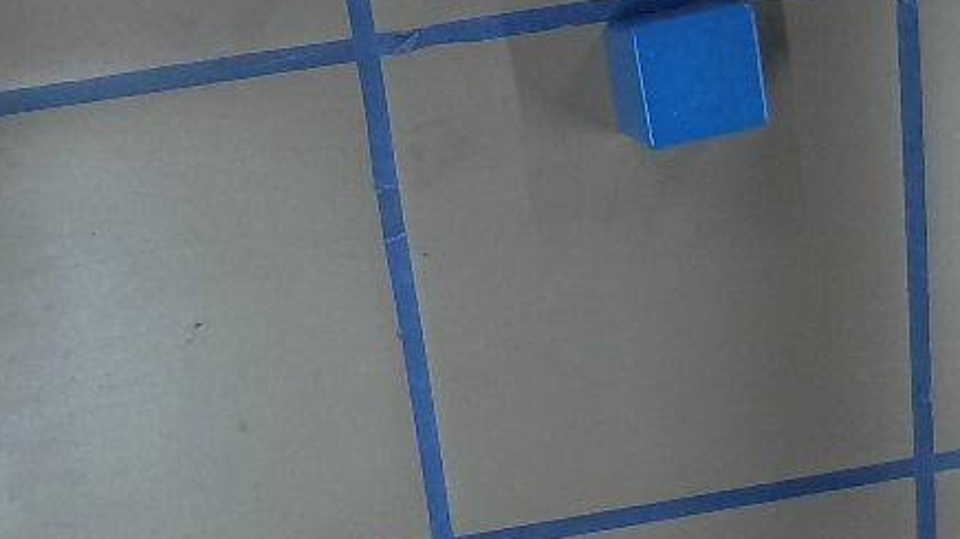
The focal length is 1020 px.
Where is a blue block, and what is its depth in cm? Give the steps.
Position in the image: (688, 69)
Edge pixels: (678, 12), (696, 139)
Size in the image = sqrt((696 - 678)^2 + (139 - 12)^2) = 128 px
True size: about 5.0 cm
Distance from the camera = focal length * true size / size in the image = 1020 * 5.0 / 128 = 39.8 cm
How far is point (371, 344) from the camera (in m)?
0.461
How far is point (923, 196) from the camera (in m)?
0.466
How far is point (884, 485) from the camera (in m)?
0.496
